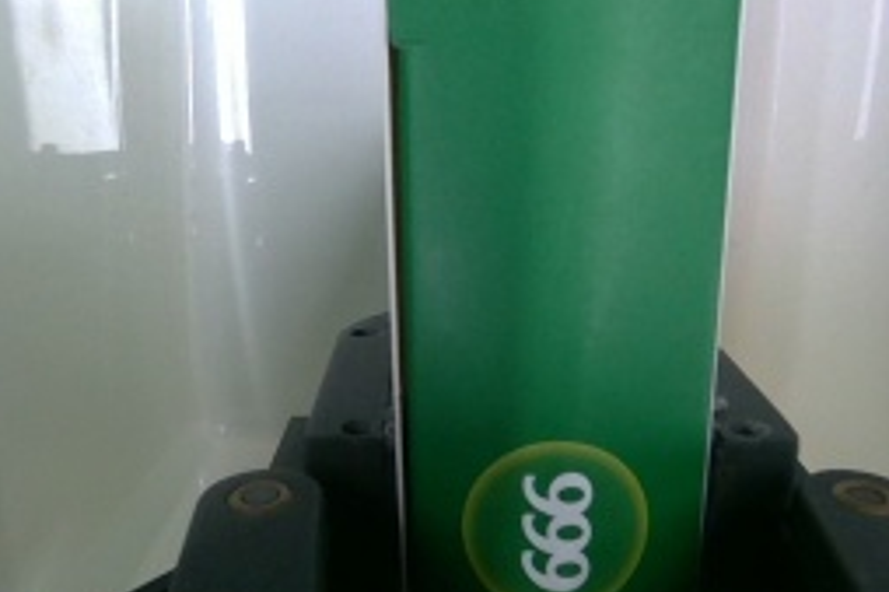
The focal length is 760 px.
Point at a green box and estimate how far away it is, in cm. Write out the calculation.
Pixel: (565, 64)
Opposite edges: (400, 360), (712, 360)
Apparent size = 712 - 400 = 312 px
Real size: about 2.8 cm
Distance from the camera = focal length * real size / apparent size = 760 * 2.8 / 312 = 6.8 cm
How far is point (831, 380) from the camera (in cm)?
23.5
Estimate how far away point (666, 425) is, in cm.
7.0
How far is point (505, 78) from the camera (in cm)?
6.2
